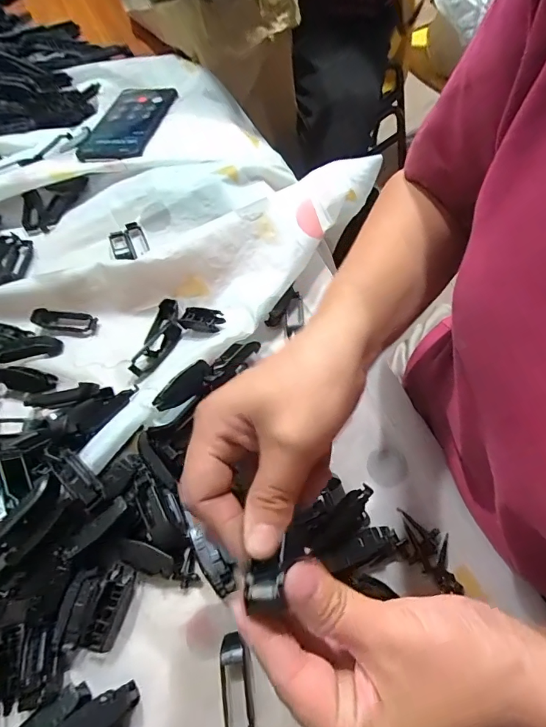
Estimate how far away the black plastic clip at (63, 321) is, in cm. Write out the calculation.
Edges: (29, 319), (97, 327)
Real span ≈ 6.3 cm
Span in the image = sqrt((97 - 29)^2 + (327 - 319)^2) = 68 px
Focal length ≈ 430 px
Distance from the camera = focal length * real span / span in the image = 430 * 6.3 / 68 = 39.8 cm
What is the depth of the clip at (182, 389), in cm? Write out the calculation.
Edges: (154, 406), (211, 367)
Real span ≈ 5.4 cm
Span in the image = sqrt((211 - 154)^2 + (406 - 367)^2) = 69 px
Distance from the camera = focal length * real span / span in the image = 430 * 5.4 / 69 = 33.7 cm
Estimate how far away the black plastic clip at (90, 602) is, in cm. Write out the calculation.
Edges: (116, 562), (83, 649)
Real span ≈ 6.2 cm
Span in the image = sqrt((116 - 83)^2 + (649 - 562)^2) = 93 px
Distance from the camera = focal length * real span / span in the image = 430 * 6.2 / 93 = 28.7 cm
